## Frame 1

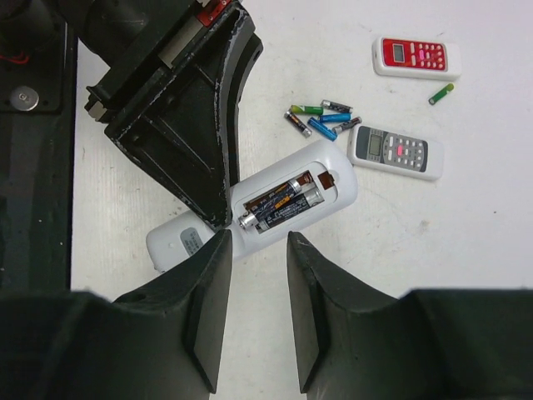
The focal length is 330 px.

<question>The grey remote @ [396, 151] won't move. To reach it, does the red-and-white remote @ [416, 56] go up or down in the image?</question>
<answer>down</answer>
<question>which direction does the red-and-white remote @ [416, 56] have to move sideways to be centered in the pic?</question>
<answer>left</answer>
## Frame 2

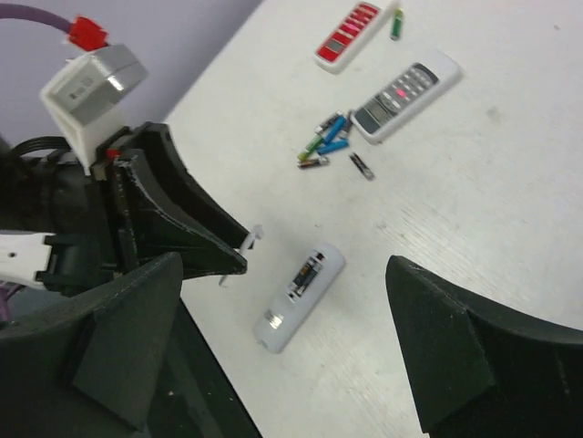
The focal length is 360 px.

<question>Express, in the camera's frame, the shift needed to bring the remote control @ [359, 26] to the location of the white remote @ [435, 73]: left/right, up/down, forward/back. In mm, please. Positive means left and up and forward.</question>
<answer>(-76, -98, -80)</answer>
